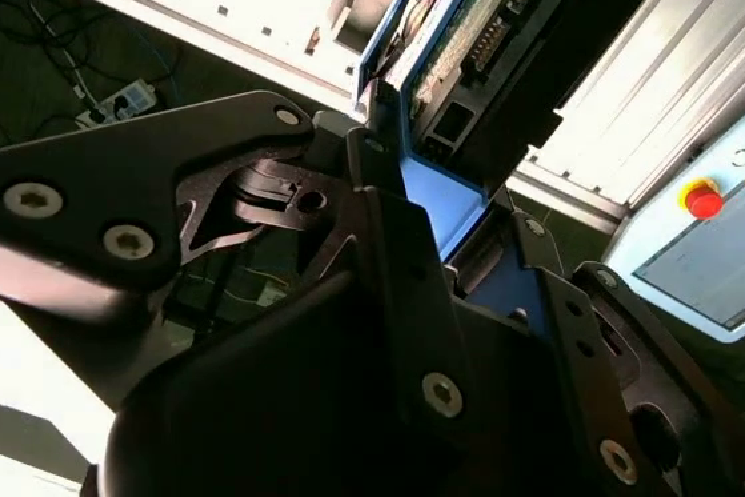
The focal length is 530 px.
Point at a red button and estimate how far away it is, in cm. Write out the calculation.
Position in the image: (705, 203)
Edge pixels: (692, 190), (715, 213)
Apparent span = √((715 - 692)² + (213 - 190)²) = 33 px
Real span ≈ 3.0 cm
Distance from the camera = focal length · real span / apparent span = 530 · 3.0 / 33 = 48.2 cm
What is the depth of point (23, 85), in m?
1.371
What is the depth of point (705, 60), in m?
0.465
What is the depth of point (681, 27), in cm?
45.0
